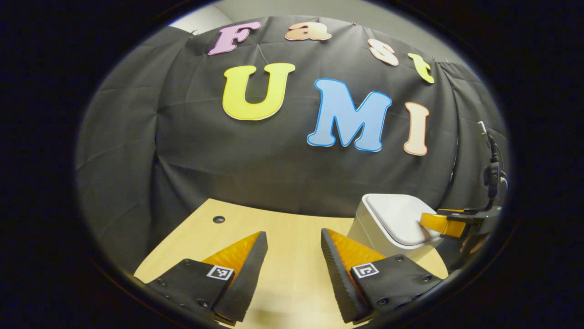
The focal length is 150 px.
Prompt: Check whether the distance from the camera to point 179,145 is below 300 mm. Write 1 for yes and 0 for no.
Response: 0

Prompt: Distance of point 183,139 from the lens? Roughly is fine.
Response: approximately 639 mm

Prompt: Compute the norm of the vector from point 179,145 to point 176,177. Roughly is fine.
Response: approximately 237 mm

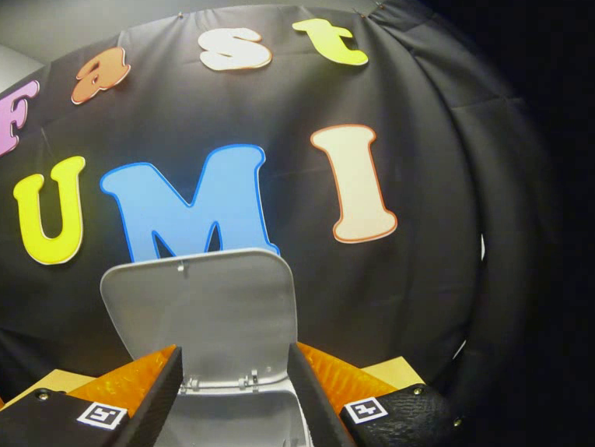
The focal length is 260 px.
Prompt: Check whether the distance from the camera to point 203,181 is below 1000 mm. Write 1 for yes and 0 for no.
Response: 1

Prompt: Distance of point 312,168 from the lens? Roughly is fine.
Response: approximately 519 mm

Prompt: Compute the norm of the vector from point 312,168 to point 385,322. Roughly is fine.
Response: approximately 452 mm

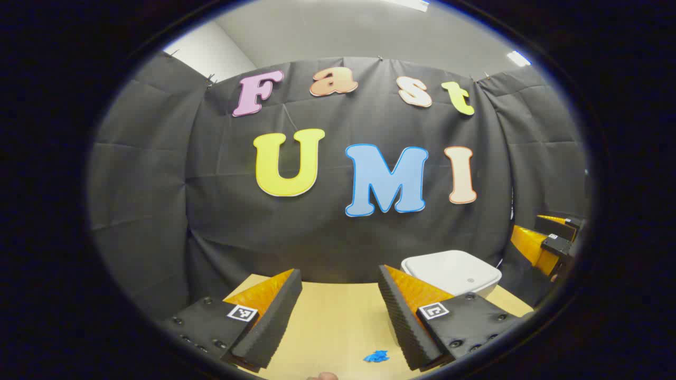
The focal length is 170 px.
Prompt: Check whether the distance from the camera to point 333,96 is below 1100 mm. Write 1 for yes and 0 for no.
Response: 1

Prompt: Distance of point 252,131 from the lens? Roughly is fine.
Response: approximately 574 mm

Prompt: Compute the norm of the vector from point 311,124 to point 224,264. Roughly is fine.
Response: approximately 804 mm

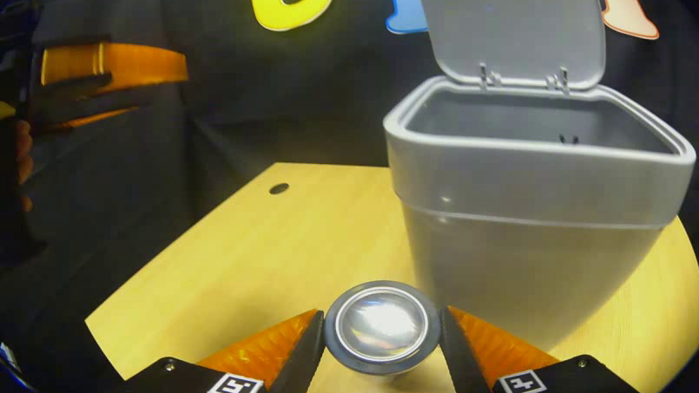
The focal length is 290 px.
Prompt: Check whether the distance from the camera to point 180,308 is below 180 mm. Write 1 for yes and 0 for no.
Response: 0

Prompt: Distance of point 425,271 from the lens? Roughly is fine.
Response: approximately 189 mm

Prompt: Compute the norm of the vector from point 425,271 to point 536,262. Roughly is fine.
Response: approximately 82 mm

